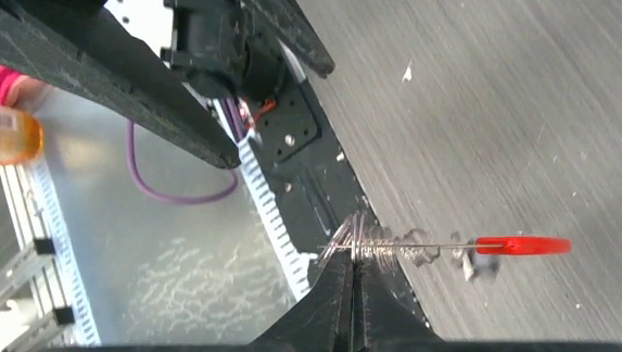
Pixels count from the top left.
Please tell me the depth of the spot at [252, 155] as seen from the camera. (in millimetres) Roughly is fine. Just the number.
570
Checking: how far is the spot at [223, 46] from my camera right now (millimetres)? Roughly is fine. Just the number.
446
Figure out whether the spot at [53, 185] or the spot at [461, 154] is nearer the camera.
spot at [461, 154]
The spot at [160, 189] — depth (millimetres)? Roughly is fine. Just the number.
652
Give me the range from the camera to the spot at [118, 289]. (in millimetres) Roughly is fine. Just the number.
677
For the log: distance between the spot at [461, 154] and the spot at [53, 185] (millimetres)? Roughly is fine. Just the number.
650
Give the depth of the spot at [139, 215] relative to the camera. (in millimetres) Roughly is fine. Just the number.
667
